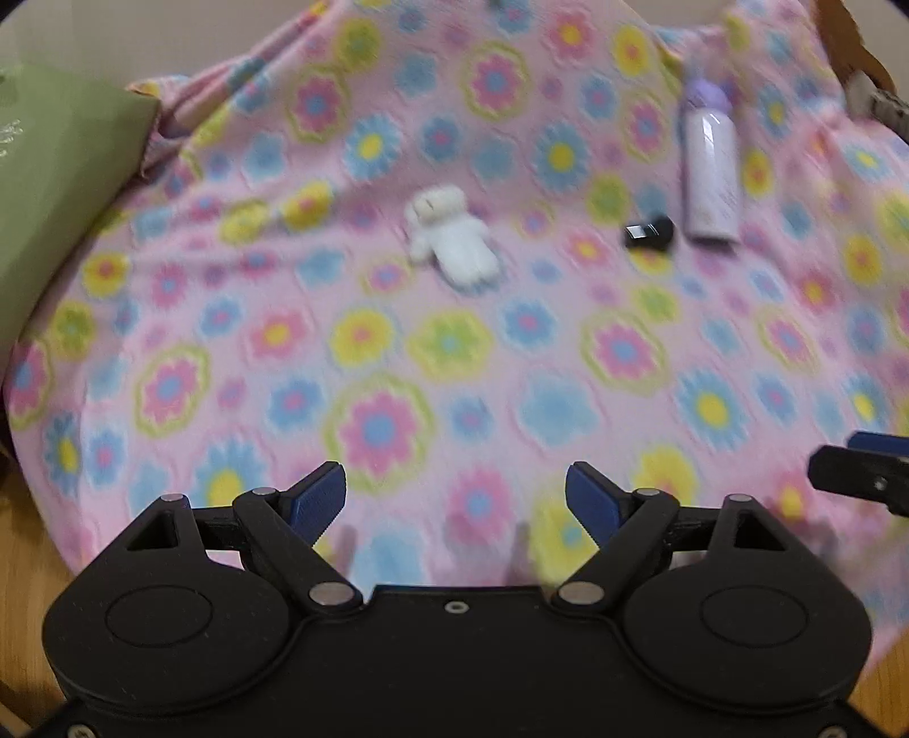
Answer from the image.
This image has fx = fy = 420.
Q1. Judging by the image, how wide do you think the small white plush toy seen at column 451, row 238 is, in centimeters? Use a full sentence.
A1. The width across the small white plush toy seen at column 451, row 238 works out to 7.3 cm.

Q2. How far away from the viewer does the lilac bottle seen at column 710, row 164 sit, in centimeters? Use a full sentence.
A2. The lilac bottle seen at column 710, row 164 appears at a camera distance of 35.2 cm.

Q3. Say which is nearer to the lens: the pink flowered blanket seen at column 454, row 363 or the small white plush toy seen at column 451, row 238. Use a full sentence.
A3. For the pink flowered blanket seen at column 454, row 363 versus the small white plush toy seen at column 451, row 238, closer to the camera is the pink flowered blanket.

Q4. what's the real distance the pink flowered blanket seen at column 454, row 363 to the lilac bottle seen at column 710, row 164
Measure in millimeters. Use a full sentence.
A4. The segment joining the pink flowered blanket seen at column 454, row 363 and the lilac bottle seen at column 710, row 164 has a length of 349 mm.

